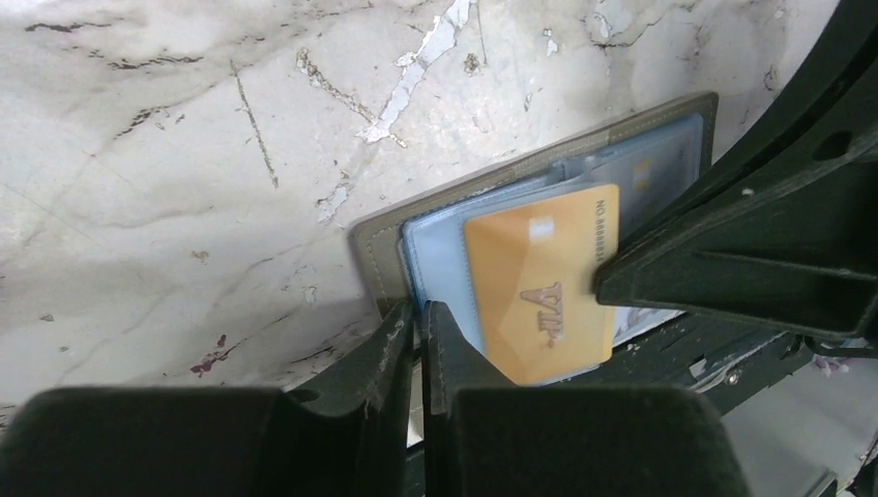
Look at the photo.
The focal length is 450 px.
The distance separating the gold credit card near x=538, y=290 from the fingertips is 5cm.
